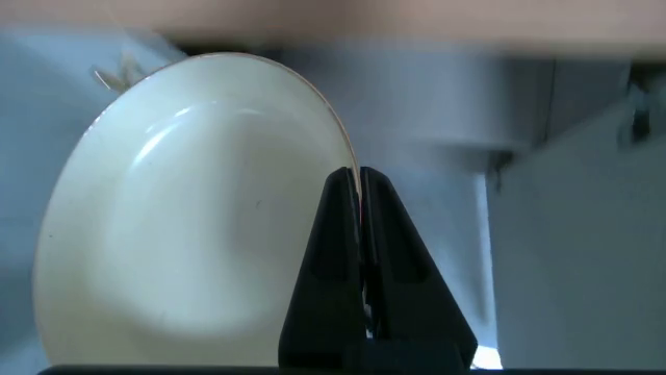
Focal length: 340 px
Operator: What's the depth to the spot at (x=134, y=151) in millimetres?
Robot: 177 mm
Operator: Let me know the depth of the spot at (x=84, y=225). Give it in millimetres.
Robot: 167 mm
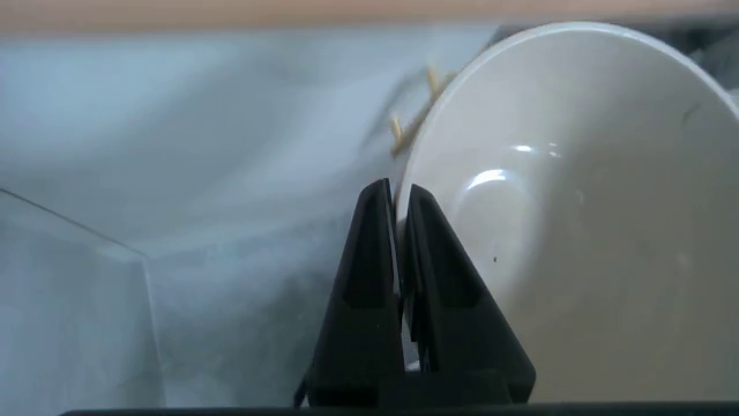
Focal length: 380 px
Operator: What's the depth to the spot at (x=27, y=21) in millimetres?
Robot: 157 mm
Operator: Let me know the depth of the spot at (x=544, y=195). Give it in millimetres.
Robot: 165 mm
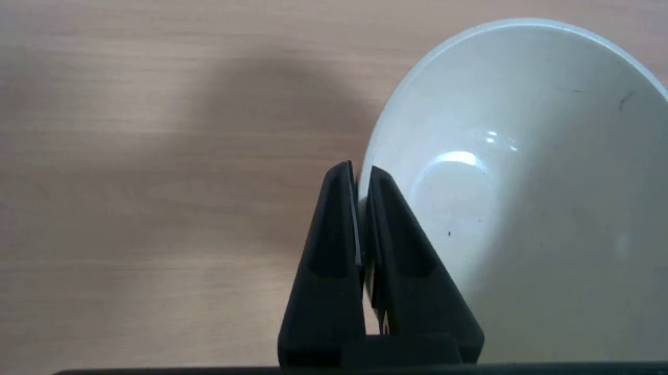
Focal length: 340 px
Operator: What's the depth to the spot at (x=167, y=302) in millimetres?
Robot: 196 mm
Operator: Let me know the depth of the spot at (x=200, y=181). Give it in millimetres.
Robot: 224 mm
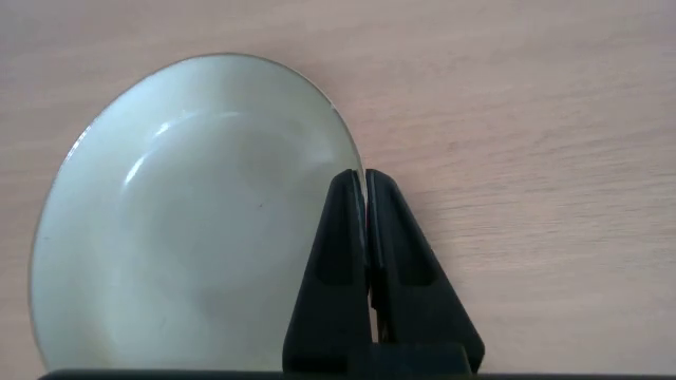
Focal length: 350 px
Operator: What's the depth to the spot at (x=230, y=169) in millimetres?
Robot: 171 mm
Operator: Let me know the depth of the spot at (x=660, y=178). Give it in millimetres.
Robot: 144 mm
